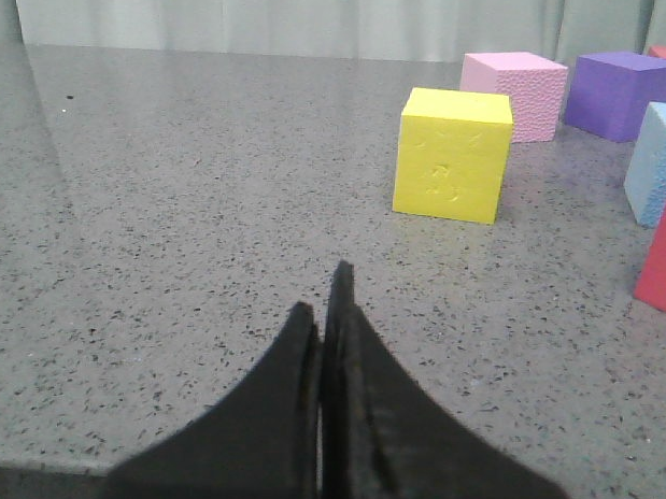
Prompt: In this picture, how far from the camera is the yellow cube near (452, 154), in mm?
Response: The camera is 294 millimeters from the yellow cube near (452, 154).

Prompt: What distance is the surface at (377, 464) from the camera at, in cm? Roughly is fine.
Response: About 7 centimeters from the camera.

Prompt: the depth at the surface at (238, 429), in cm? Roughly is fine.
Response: Roughly 7 centimeters.

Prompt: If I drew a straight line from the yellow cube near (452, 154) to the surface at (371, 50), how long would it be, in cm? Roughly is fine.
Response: Just about 46 centimeters.

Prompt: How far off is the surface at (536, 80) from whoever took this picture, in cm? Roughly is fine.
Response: 41 centimeters from the camera.

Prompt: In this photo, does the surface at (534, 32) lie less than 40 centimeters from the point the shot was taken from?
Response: No.

